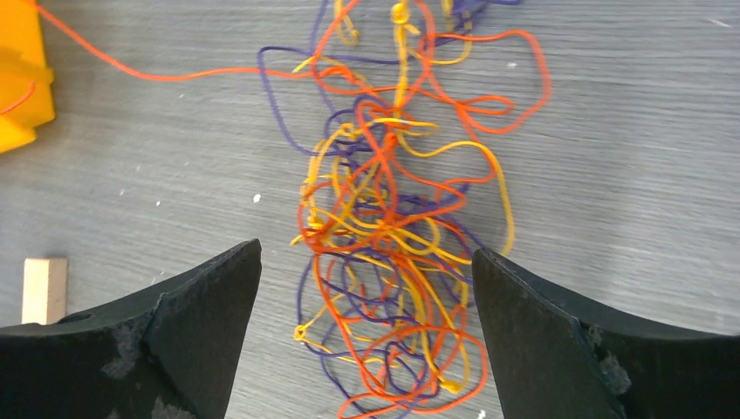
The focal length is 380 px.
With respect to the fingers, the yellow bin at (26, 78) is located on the left.
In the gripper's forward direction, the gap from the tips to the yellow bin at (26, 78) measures 17.0 cm.
